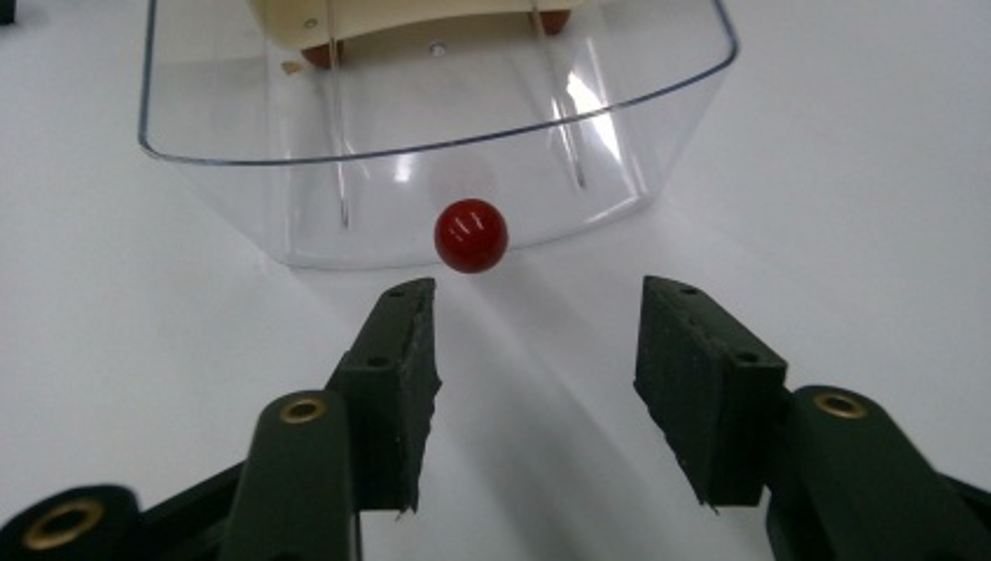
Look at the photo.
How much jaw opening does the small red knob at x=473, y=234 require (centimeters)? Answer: About 1.7 centimeters
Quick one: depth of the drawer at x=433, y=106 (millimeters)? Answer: About 191 millimeters
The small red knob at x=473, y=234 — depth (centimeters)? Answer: About 11.2 centimeters
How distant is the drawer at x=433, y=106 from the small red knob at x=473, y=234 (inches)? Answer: About 3.8 inches
